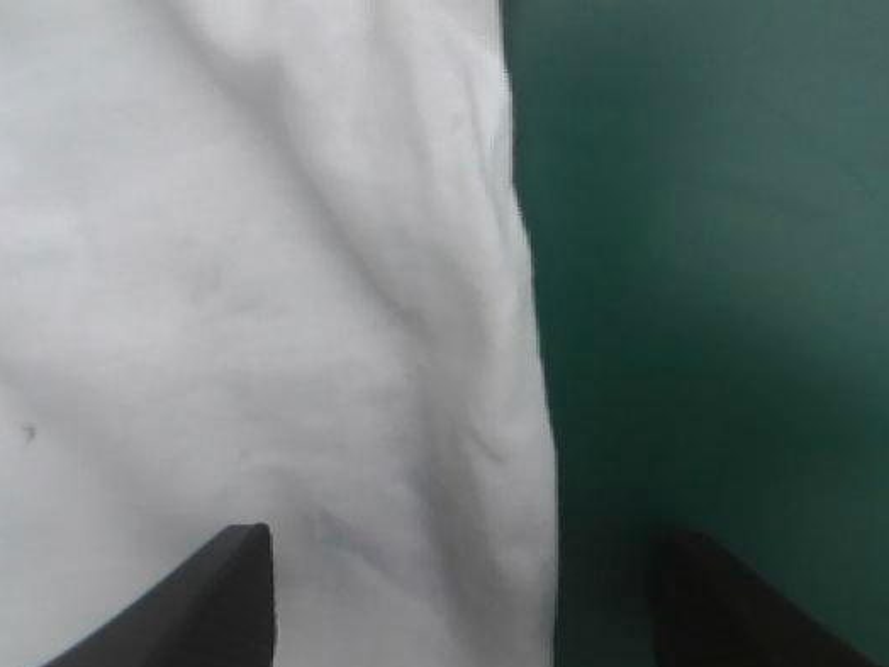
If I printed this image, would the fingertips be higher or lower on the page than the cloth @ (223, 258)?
Lower.
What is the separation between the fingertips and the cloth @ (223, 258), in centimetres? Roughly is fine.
6 centimetres.
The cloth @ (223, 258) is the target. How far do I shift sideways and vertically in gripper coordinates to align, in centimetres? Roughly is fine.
Left by 3 centimetres, up by 5 centimetres.
